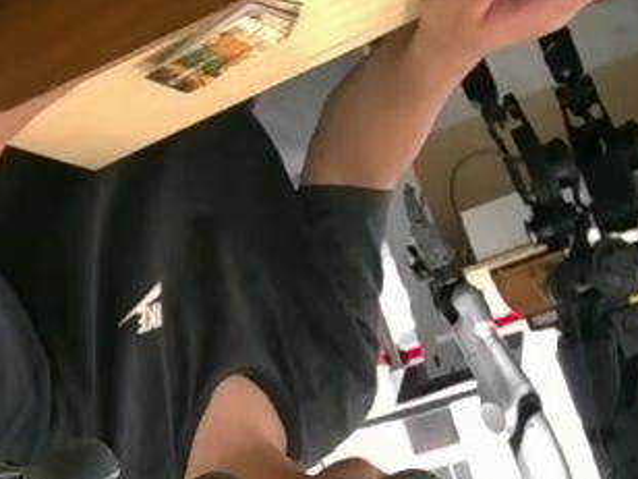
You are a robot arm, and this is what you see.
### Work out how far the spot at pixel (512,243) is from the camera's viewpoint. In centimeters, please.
246.8cm

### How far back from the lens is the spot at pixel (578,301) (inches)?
75.6in

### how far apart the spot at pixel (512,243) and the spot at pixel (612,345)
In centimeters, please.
63.9cm

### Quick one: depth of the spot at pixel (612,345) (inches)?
73.5in

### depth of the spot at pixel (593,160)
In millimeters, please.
2068mm

